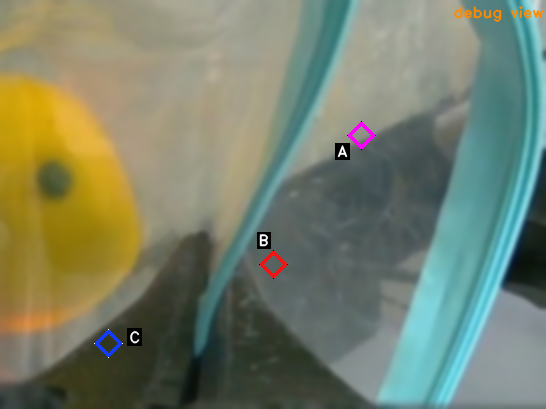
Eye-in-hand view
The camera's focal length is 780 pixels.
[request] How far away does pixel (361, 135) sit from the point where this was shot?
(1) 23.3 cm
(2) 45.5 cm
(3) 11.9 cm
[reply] 2
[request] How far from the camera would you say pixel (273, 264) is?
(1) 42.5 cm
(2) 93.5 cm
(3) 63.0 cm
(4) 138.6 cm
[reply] 1
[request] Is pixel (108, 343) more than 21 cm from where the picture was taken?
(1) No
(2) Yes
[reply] 1
